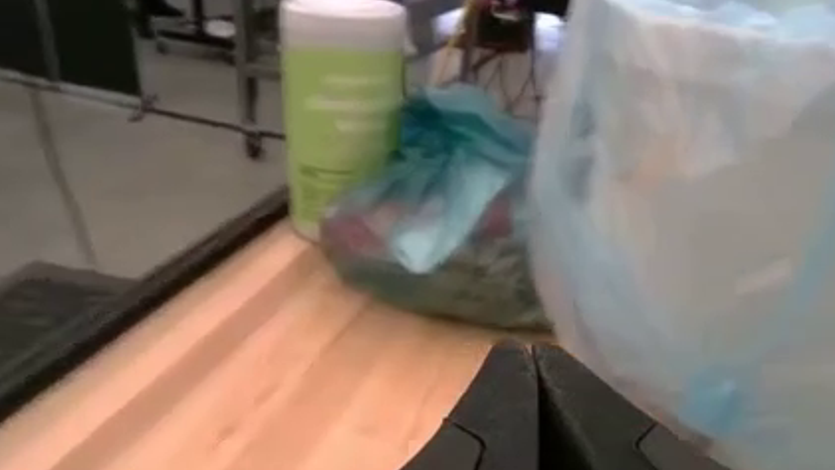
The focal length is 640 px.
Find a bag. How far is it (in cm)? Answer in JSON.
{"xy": [421, 231], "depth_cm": 49.8}
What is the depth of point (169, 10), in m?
4.050
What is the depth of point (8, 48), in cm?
315.7
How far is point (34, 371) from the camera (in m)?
0.412
